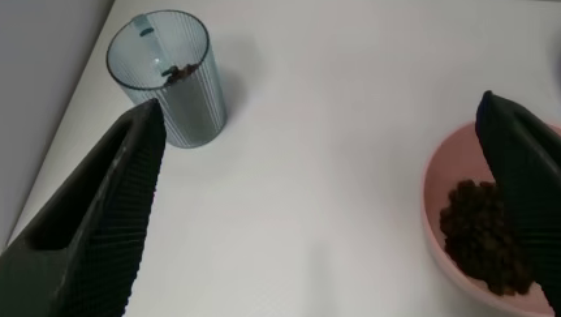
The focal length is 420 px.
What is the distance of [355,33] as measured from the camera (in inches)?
18.02

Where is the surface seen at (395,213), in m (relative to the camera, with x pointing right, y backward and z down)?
(0.098, -0.363, 0.046)

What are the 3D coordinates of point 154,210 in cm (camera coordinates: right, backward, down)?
(-11.3, -38.4, 4.6)

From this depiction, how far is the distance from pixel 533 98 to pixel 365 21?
190 mm

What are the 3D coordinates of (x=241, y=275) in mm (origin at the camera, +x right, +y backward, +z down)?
(-32, -351, 95)

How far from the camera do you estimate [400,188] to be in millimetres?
373

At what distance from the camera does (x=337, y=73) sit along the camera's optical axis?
43.5cm

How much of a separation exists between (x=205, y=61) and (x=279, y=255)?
6.62 inches

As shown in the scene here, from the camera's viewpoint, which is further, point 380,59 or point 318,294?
point 380,59

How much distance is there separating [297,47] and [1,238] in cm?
33.5

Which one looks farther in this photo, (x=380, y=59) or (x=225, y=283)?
(x=380, y=59)

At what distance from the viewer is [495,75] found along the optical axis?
417 millimetres

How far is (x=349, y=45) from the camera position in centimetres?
45.0

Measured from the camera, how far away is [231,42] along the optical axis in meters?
0.47

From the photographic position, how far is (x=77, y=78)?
462 mm

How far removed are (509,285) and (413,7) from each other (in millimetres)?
309

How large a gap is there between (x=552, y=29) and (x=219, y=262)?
1.375 ft

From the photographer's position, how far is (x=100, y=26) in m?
0.50

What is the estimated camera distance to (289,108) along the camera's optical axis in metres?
0.42

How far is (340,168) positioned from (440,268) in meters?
0.12
